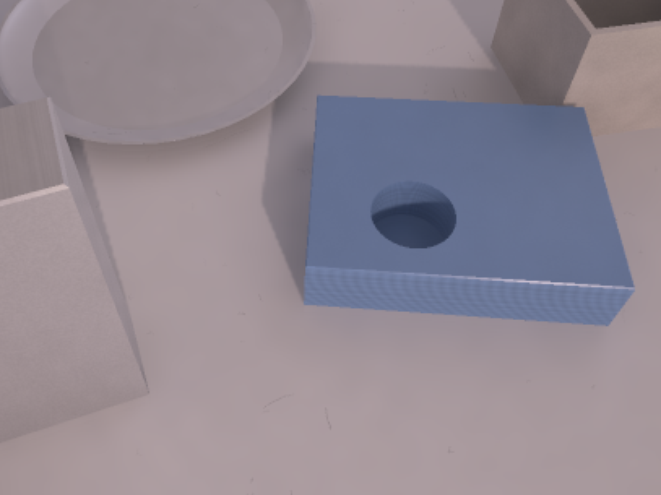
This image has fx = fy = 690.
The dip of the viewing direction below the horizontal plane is 55°.
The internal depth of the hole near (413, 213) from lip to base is 2 cm.
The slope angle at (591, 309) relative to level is 90°.
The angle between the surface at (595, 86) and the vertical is 0°.
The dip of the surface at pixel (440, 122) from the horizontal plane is 0°.
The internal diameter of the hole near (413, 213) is 3 cm.
